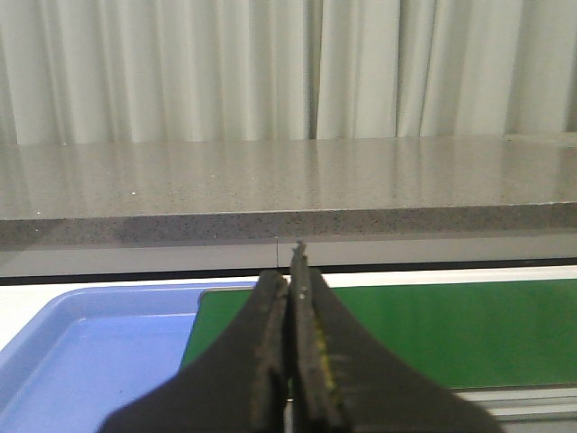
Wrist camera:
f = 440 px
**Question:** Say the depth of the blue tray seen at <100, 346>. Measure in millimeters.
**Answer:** 471

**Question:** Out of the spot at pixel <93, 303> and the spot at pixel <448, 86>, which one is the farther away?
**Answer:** spot at pixel <448, 86>

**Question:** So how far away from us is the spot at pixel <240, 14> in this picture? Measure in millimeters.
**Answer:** 1120

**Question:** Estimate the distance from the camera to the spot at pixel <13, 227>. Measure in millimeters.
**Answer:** 602

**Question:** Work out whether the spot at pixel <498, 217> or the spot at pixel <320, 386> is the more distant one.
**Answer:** spot at pixel <498, 217>

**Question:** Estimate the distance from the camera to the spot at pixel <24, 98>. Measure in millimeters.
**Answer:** 1119

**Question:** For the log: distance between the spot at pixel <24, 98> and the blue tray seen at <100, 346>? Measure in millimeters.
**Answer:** 894

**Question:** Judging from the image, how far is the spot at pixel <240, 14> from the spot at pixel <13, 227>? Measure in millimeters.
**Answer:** 762

